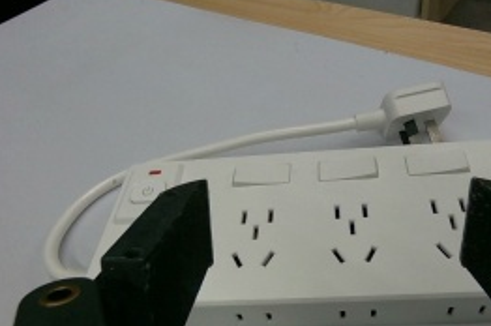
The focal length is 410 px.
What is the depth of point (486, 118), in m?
0.26
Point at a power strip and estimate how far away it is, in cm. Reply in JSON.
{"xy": [338, 222], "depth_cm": 18.5}
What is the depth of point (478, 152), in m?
0.20
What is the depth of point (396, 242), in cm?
17.4
